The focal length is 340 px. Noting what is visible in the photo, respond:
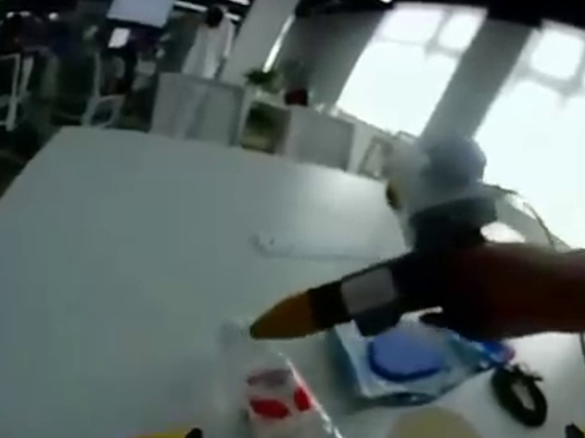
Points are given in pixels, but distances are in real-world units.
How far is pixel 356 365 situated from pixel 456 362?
161 millimetres

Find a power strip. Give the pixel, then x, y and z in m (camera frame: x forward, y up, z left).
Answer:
(311,247), at (0.573, -0.049, -0.033)

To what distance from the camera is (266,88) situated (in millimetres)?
3476

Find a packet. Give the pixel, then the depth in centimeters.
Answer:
[400, 363], 34.0 centimeters

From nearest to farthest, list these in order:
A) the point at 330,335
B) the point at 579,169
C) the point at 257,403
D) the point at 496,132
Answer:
the point at 257,403 → the point at 330,335 → the point at 579,169 → the point at 496,132

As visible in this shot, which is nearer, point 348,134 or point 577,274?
point 577,274

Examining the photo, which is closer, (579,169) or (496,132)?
(579,169)

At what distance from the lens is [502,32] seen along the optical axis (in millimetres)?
2477

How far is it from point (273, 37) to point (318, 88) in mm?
1373

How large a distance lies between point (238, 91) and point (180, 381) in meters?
1.445

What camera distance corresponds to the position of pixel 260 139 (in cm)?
423.3

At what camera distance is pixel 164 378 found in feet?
0.831

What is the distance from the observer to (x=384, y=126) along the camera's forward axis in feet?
12.081

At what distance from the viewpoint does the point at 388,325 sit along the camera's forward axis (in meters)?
0.211

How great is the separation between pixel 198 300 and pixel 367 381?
0.665ft

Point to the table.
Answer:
(74,265)

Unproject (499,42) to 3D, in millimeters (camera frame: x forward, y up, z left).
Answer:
(2504, 1837, -1793)

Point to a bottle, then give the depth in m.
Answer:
(287, 430), 0.191 m

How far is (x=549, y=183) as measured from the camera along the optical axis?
201.3cm

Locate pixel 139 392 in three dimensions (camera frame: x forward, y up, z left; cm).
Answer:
(23.1, -12.9, 13.4)

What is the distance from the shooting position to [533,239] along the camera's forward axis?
2.043 m
